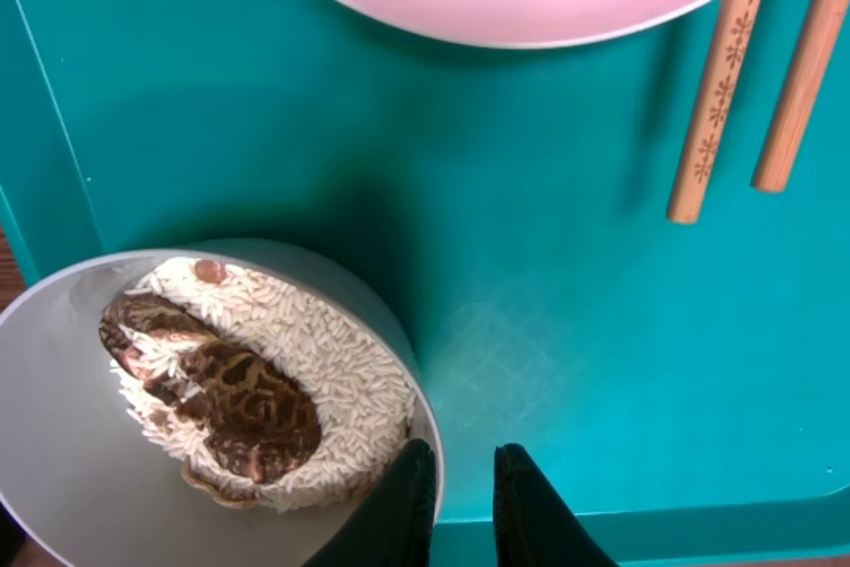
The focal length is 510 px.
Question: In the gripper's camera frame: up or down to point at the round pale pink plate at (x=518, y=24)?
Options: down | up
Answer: up

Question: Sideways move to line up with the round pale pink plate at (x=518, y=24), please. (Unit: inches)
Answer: 0.5 inches to the right

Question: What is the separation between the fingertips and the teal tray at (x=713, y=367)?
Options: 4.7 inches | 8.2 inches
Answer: 4.7 inches

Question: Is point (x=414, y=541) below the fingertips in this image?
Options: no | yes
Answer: yes

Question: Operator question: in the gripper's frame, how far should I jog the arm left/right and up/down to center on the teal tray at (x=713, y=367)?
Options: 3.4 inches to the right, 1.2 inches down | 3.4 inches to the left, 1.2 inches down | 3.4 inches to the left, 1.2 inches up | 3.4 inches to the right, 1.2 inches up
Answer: 3.4 inches to the right, 1.2 inches down

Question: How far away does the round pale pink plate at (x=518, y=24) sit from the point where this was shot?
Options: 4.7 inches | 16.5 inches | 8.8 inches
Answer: 4.7 inches

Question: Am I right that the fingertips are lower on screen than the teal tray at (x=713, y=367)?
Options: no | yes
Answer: yes

